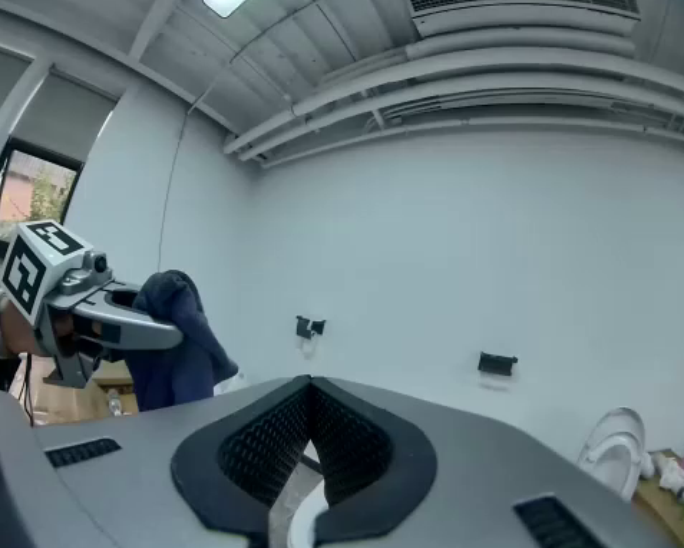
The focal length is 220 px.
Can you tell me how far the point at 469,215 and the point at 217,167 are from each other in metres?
2.08

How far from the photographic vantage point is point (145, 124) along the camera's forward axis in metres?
1.05

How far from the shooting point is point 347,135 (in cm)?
162.3

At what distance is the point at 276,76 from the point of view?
1.33 meters

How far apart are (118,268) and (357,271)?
1.68 meters

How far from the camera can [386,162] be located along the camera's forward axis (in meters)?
1.47

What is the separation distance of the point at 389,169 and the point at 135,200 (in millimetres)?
1863

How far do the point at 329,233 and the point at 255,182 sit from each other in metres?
1.22

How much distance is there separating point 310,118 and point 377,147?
564mm

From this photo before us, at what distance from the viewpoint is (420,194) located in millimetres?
1319

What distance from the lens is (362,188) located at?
1520 millimetres

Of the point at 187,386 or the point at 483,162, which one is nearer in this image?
the point at 187,386

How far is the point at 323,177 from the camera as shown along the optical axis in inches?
67.21

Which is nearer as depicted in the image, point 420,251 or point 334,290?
point 420,251

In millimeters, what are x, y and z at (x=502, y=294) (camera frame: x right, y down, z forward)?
(844, 107, 1017)

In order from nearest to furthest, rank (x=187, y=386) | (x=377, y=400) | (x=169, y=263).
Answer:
1. (x=377, y=400)
2. (x=187, y=386)
3. (x=169, y=263)

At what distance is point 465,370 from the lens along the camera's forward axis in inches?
40.06

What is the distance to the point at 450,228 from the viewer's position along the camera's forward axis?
1.20 meters

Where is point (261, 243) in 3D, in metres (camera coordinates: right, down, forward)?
(-0.731, -0.284, 1.874)

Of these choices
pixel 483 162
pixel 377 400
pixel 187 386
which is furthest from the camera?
pixel 483 162

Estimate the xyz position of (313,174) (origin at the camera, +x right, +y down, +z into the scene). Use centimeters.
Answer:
(-23.6, -86.8, 176.4)

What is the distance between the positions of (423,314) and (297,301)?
2.873 feet

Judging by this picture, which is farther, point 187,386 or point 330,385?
point 187,386
